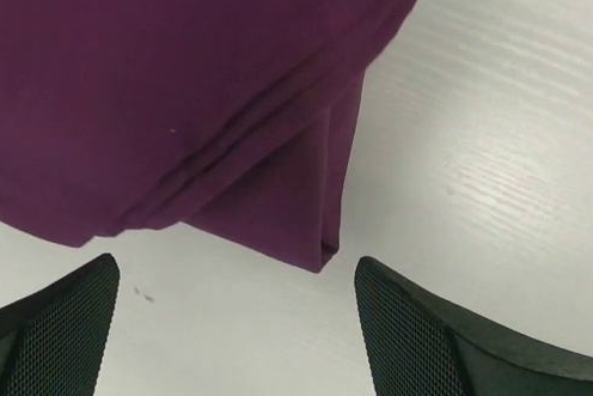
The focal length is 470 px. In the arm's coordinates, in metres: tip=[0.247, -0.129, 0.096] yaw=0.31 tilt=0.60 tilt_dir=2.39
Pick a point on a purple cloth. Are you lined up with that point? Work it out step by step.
Purple cloth: at (92, 75)
Where the gripper would land if lowered vertically: (265, 234)
Gap right in the image ~ -0.069 m
Gap up in the image ~ 0.058 m
Image right, in the arm's axes = (cos(yaw), sin(yaw)) = (cos(0.31), sin(0.31)) = (0.952, 0.305)
Image up, in the arm's axes = (-sin(yaw), cos(yaw)) = (-0.305, 0.952)
Move = gap right * image right + gap up * image up = -0.069 * (0.952, 0.305) + 0.058 * (-0.305, 0.952) = (-0.083, 0.034) m
Target = tip + move = (0.247, -0.129) + (-0.083, 0.034) = (0.164, -0.095) m
Distance to move = sqrt((-0.083)**2 + 0.034**2) = 0.090 m
Lined up (within 0.02 m)? 0.090 >= 0.02, so no
